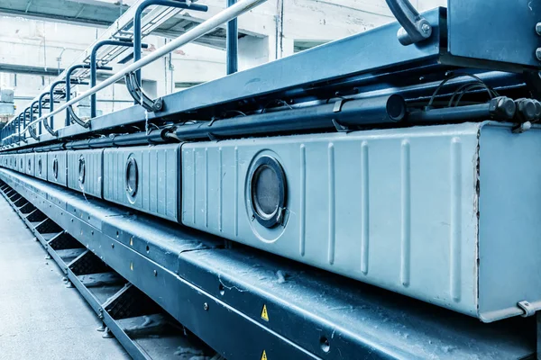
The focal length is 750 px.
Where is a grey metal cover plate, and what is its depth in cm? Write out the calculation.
Position in the image: (149, 178)
Endpoints: (104, 161), (178, 193)
Size in pixels = √((178 - 104)² + (193 - 161)²) = 81 px
True size ≈ 39.7 cm
Distance = focal length · true size / size in pixels = 750 · 39.7 / 81 = 367.6 cm
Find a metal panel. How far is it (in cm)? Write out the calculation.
Position in the image: (355, 205)
Endpoints: (182, 175), (474, 224)
Size in pixels = √((474 - 182)² + (224 - 175)²) = 296 px
True size ≈ 92.6 cm
Distance = focal length · true size / size in pixels = 750 · 92.6 / 296 = 234.6 cm
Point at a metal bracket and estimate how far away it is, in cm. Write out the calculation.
Position in the image: (142, 95)
Endpoints: (124, 76), (158, 111)
Size in pixels = √((158 - 124)² + (111 - 76)²) = 49 px
True size ≈ 22.5 cm
Distance = focal length · true size / size in pixels = 750 · 22.5 / 49 = 344.4 cm
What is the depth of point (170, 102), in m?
3.355
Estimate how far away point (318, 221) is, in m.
2.506
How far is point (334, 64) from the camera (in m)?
2.379
